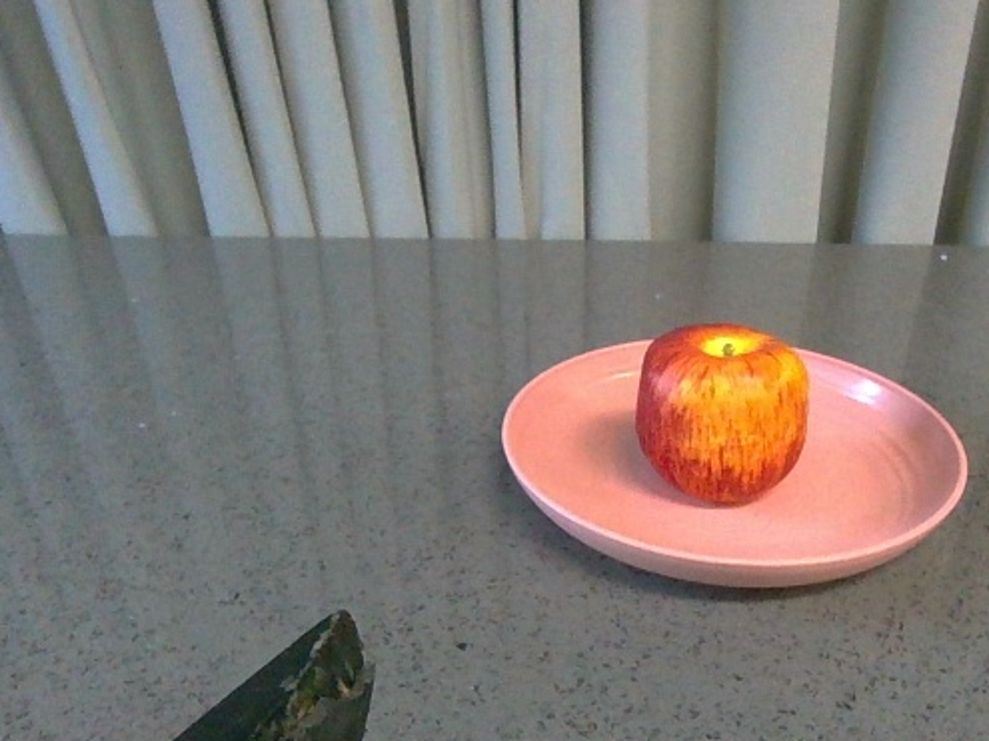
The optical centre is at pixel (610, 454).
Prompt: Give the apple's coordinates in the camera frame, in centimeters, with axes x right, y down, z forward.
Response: (4.1, -1.5, 29.7)

